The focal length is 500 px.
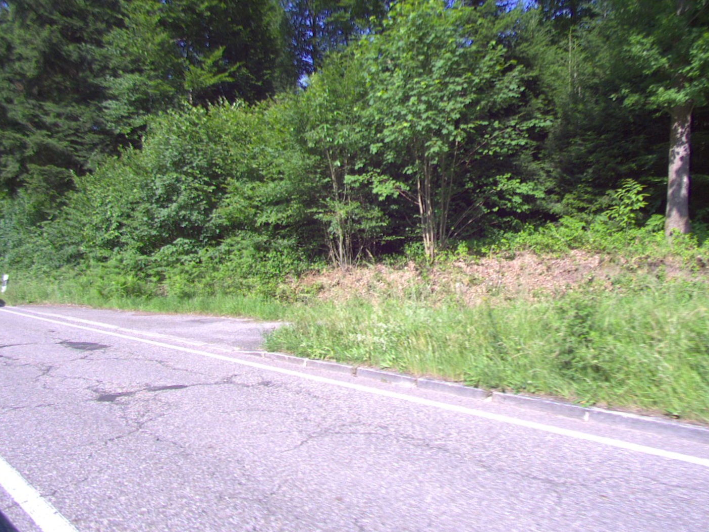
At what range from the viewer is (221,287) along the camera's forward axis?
56.3 feet

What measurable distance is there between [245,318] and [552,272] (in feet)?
26.5

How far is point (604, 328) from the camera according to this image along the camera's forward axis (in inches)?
201

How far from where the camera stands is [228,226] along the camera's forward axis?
61.8 feet

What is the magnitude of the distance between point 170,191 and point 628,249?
1536cm

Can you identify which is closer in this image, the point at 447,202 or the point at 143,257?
the point at 447,202

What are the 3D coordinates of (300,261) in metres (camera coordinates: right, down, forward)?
(-1.91, -0.17, 18.02)

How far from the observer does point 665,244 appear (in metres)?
11.8

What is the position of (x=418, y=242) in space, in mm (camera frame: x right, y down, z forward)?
(2086, -749, 16159)

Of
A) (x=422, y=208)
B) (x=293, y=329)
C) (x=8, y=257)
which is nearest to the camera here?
(x=293, y=329)

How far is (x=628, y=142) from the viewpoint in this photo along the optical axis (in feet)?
46.8

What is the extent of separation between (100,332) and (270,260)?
6.24m

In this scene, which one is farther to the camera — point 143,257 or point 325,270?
point 143,257

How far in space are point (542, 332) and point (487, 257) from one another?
8.46 metres

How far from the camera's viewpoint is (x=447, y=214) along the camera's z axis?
14.7m

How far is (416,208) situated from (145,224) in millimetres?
10184

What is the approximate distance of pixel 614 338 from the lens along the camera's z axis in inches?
185

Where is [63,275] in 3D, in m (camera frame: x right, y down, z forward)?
(-12.91, 0.41, 23.17)

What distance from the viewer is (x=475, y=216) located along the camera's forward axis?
17162 millimetres

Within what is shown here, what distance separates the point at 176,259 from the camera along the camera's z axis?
18928 mm

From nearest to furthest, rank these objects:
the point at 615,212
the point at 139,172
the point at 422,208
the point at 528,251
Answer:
the point at 528,251, the point at 615,212, the point at 422,208, the point at 139,172

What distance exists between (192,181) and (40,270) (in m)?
14.2

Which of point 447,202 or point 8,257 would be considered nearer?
point 447,202
